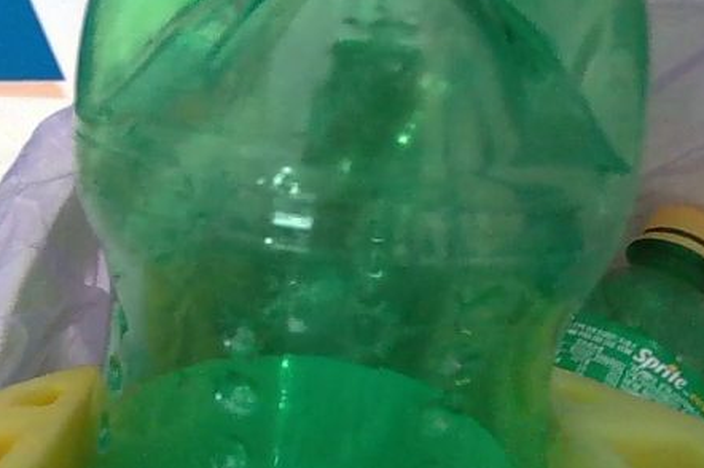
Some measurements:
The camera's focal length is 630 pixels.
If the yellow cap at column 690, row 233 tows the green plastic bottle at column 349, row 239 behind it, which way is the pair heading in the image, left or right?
right
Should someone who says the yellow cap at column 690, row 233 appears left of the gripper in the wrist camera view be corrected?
yes
